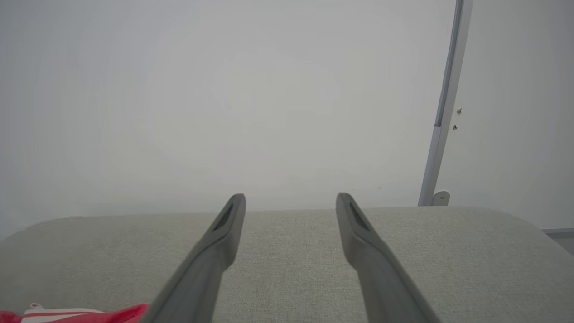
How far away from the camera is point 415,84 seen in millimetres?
471

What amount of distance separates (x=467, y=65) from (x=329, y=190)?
0.420 meters

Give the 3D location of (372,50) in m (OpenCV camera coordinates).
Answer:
(0.171, -0.222, 0.451)

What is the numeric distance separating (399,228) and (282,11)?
445 millimetres

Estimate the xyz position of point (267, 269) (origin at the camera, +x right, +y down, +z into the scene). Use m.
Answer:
(-0.027, 0.149, 0.313)

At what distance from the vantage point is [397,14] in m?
0.423

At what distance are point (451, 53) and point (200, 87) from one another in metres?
0.543

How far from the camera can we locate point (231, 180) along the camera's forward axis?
57.7 centimetres

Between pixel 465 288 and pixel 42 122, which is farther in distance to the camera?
pixel 42 122

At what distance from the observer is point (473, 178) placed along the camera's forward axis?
0.607m

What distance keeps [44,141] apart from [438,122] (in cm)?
99.5

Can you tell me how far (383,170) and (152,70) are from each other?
570 millimetres

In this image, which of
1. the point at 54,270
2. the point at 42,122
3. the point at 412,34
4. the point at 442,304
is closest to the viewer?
the point at 442,304

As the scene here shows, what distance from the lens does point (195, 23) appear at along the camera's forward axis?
1.443ft

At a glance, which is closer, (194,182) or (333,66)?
(333,66)

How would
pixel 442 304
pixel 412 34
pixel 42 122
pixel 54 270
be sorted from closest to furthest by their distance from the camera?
pixel 442 304
pixel 54 270
pixel 412 34
pixel 42 122

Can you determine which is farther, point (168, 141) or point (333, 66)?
point (168, 141)

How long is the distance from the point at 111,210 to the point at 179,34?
0.520m

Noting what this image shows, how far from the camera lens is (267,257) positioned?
333 millimetres

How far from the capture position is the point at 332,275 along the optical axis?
0.295 meters

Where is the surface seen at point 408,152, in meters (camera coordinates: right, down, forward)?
(0.286, -0.021, 0.530)

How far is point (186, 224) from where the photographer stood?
43.4cm

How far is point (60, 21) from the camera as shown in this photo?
0.441 meters
